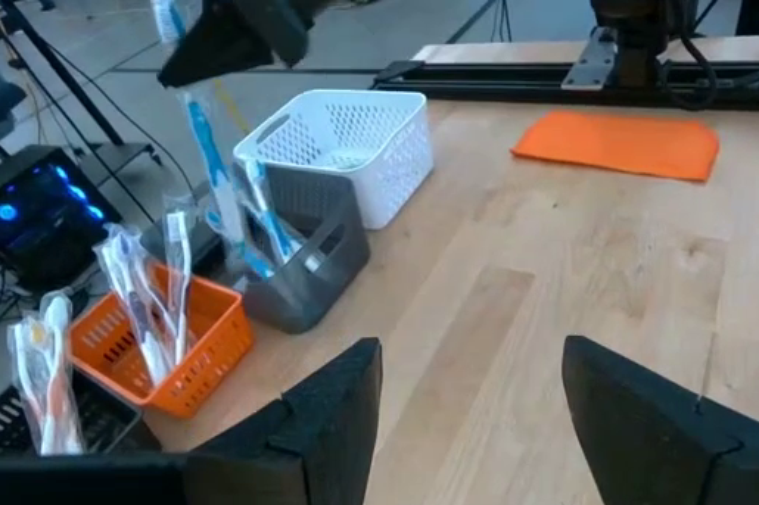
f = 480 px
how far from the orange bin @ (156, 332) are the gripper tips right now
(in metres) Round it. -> approx. 0.39 metres
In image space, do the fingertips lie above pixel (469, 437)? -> yes
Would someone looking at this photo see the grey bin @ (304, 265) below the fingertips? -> no
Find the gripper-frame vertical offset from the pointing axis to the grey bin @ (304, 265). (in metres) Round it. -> down: 0.08 metres
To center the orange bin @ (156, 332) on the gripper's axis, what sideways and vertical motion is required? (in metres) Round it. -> left: 0.25 metres, then down: 0.14 metres
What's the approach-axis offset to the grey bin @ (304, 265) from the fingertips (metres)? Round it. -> approx. 0.28 metres
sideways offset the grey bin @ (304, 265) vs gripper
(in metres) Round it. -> left: 0.11 metres
